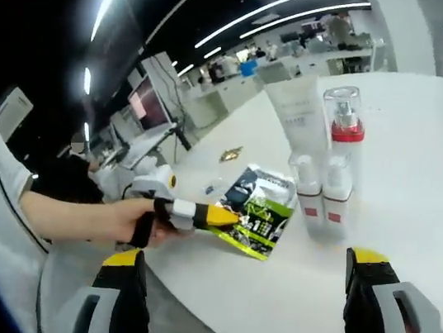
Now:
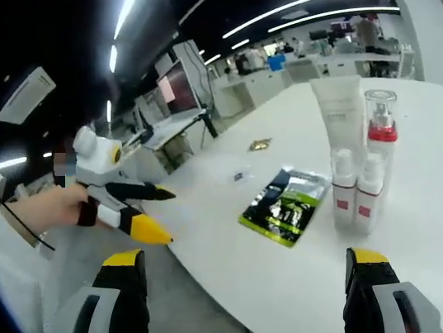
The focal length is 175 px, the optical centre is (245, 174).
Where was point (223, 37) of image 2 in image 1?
[195, 47]
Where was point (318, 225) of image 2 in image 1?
[291, 233]
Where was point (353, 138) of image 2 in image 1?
[315, 142]
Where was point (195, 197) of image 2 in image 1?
hidden
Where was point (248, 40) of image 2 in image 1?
[220, 47]
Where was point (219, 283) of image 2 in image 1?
[197, 300]
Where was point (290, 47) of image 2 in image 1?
[262, 51]
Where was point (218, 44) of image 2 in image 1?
[190, 54]
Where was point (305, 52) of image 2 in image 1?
[277, 55]
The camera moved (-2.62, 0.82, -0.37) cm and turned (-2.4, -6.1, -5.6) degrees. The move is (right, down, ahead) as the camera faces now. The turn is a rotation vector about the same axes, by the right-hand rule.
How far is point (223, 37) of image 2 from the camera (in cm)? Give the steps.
Same point in image 1: (195, 47)
Lens distortion: too large to triangulate
Depth by eye ≈ 396.7 cm
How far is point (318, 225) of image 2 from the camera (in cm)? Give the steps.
Same point in image 1: (291, 233)
Lens distortion: too large to triangulate
Depth by eye ≈ 23.8 cm
